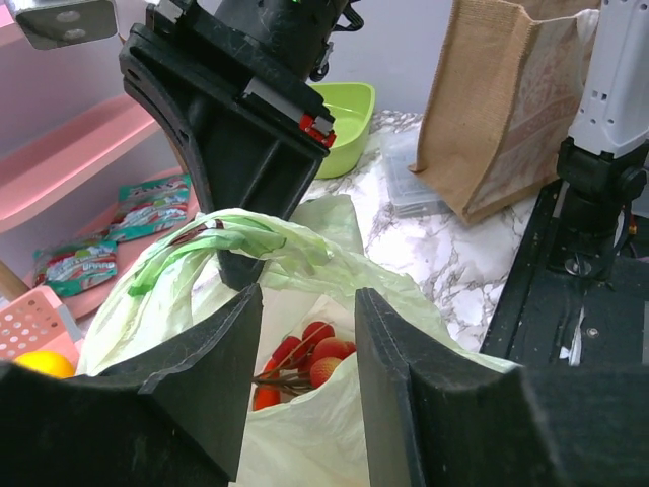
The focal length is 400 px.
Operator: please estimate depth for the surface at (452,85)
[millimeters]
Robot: It's 512 millimeters away.
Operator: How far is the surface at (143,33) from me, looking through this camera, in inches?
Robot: I'd estimate 6.5 inches.
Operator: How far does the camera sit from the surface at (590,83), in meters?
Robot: It's roughly 0.413 meters from the lens.
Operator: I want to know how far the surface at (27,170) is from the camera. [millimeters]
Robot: 543 millimeters, roughly.
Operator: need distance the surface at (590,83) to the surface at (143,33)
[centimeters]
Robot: The distance is about 44.0 centimeters.
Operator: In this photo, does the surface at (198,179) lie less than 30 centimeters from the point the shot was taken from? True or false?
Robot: true
